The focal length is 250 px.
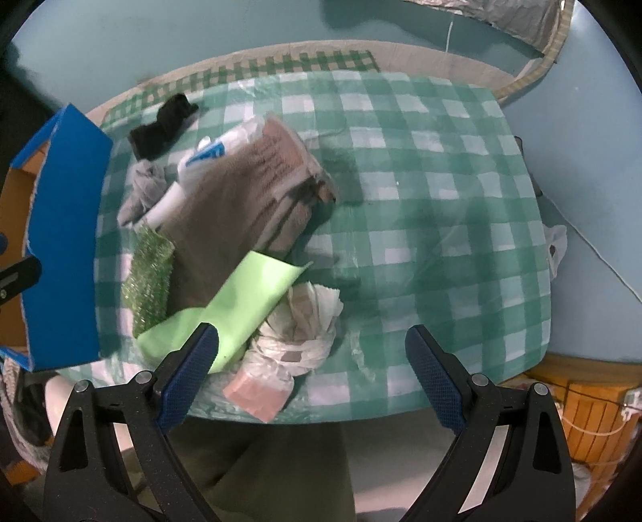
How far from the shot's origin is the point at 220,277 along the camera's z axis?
0.592 feet

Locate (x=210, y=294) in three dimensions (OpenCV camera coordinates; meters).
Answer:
(-0.079, 0.027, 0.182)

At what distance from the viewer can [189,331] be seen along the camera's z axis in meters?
0.170

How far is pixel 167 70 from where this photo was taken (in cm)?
61.5

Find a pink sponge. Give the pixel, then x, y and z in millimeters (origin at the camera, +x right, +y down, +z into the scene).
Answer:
[259,396], at (-40, 105, 168)

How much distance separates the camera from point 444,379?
0.071 m

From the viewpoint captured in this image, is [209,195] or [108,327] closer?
[209,195]

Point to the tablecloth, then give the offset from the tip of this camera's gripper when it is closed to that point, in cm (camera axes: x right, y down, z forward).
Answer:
(441, 201), offset (13.1, -9.5, 9.0)

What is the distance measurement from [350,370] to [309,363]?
0.166 ft

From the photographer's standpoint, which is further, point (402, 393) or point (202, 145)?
point (202, 145)

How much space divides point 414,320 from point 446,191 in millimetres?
134

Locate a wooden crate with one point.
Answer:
(582, 402)

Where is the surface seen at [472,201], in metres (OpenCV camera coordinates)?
(0.172, -0.062, 0.218)

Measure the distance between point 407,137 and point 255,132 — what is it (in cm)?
16.0

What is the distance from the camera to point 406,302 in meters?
0.206

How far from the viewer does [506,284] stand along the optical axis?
0.203 m

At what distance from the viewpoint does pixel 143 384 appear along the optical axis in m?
0.061

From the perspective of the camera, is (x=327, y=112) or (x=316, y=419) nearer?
(x=316, y=419)

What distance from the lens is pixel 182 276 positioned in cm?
18.2

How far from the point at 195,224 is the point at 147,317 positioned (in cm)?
9.6
